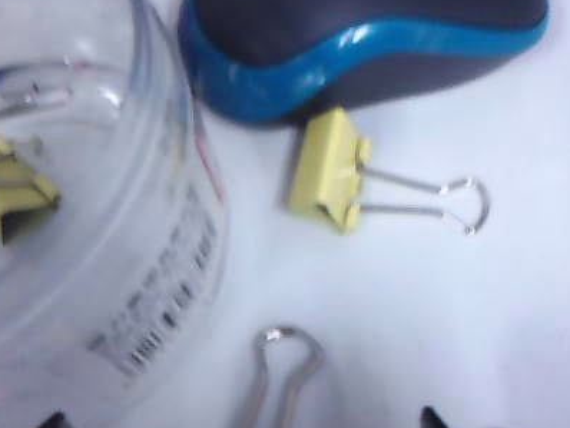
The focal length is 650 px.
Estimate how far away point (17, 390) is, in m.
0.110
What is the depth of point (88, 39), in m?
0.162
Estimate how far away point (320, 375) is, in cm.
14.3
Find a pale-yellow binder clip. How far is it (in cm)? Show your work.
Location: (330, 173)
Opposite edges: (300, 153), (480, 226)
Apparent size = sqrt((480 - 300)**2 + (226 - 153)**2) = 194 px
Physical size ~ 4.7 cm
Distance = focal length * physical size / apparent size = 650 * 4.7 / 194 = 15.7 cm
